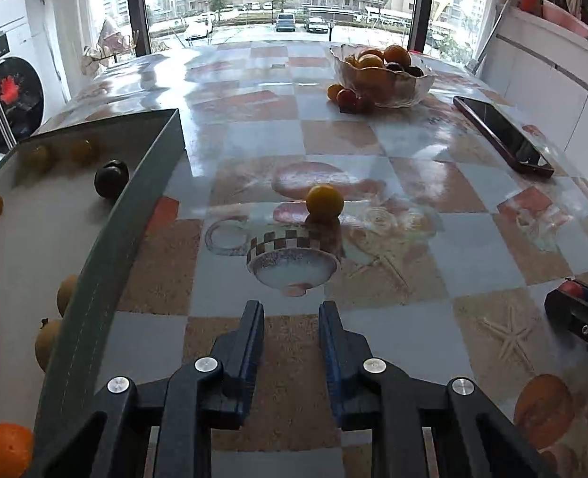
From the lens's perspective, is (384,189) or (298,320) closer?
(298,320)

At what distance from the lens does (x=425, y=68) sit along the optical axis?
0.287m

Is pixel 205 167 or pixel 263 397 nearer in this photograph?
pixel 263 397

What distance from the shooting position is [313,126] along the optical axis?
24.9 cm

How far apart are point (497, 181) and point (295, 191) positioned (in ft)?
0.602

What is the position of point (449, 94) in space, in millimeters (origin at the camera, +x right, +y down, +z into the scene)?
(234, -216, 353)

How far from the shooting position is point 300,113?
10.49 inches

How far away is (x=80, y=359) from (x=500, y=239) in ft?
0.817

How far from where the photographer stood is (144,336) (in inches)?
4.71

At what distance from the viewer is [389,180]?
0.199 meters

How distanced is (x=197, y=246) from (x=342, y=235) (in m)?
0.082

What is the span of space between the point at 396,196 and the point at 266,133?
0.122m

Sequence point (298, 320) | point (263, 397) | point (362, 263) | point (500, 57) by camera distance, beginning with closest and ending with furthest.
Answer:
point (263, 397) → point (298, 320) → point (362, 263) → point (500, 57)

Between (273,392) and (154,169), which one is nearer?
(273,392)

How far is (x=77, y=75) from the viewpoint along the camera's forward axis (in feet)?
3.792

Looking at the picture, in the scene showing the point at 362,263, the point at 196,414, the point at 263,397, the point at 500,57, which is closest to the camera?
the point at 196,414

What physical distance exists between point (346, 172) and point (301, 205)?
49 mm

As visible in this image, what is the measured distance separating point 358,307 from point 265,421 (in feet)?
0.221

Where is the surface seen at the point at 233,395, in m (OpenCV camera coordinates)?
(-0.016, 0.041, 0.067)

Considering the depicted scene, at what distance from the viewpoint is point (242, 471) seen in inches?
3.30

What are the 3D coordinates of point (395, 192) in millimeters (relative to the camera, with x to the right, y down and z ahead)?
(70, -32, 191)

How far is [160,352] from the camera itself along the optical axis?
0.378 ft

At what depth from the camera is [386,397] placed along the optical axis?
61 mm
